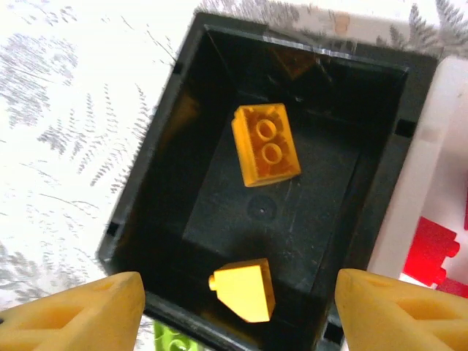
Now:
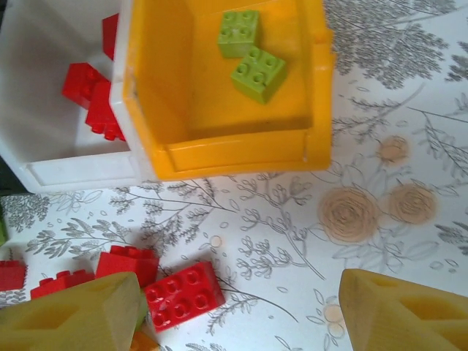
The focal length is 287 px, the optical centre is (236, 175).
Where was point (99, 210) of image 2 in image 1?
out of view
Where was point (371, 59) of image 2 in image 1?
out of view
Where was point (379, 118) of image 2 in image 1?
out of view
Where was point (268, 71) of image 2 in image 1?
out of view
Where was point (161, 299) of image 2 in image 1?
out of view
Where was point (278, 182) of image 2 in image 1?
out of view
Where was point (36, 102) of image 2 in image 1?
hidden
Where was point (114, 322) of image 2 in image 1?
on the gripper
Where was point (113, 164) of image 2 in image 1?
out of view
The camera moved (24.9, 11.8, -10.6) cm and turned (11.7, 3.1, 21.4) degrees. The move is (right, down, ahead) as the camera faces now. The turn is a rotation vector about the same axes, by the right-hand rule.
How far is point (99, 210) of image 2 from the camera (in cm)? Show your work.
In image 1: out of view, so can't triangulate
Estimated depth: about 25.0 cm
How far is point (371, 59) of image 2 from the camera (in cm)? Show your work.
In image 1: out of view, so can't triangulate
Estimated depth: about 22.1 cm
